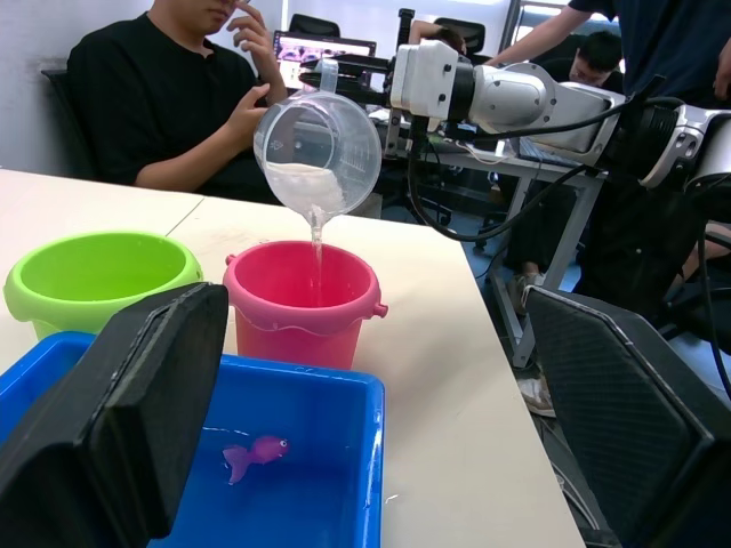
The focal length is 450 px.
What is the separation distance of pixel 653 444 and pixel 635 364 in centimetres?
1.1

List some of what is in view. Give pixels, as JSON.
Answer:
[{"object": "cup", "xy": [319, 147]}, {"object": "pink bucket", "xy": [304, 301]}]

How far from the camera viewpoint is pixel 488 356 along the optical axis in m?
0.43

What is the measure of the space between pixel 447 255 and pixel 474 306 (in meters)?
0.12

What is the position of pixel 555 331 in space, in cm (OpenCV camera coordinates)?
(3.9, 1.2, 8.9)

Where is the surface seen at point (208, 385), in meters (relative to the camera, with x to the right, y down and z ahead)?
(-0.030, 0.022, 0.088)

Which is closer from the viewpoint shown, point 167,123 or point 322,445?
point 322,445

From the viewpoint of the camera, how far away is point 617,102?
1.151 ft

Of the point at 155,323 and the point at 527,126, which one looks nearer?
the point at 155,323

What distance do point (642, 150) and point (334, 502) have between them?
0.34 metres

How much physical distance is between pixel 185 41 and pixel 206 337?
3.495 ft

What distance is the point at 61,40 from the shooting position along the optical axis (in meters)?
0.85

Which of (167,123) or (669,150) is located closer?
(669,150)

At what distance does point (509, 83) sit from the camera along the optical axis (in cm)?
33.9

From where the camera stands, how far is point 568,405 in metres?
0.08

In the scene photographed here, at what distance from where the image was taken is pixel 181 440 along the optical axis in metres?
0.07

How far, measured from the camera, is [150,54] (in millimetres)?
908

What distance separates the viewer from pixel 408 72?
329 millimetres
